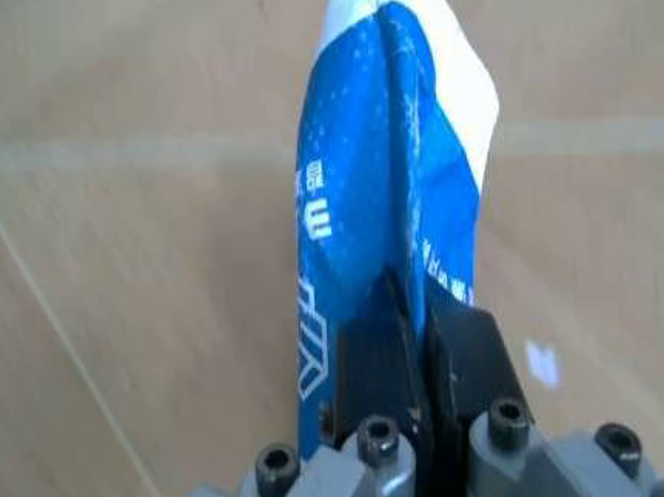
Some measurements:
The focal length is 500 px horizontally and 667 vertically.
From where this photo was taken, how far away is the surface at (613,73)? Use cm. approx. 26.7 centimeters
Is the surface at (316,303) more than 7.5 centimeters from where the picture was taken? yes
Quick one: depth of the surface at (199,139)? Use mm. approx. 271 millimeters
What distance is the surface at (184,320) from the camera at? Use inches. approx. 9.0 inches
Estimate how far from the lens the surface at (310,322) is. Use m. approx. 0.131 meters
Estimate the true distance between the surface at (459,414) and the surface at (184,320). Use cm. approx. 16.5 centimeters
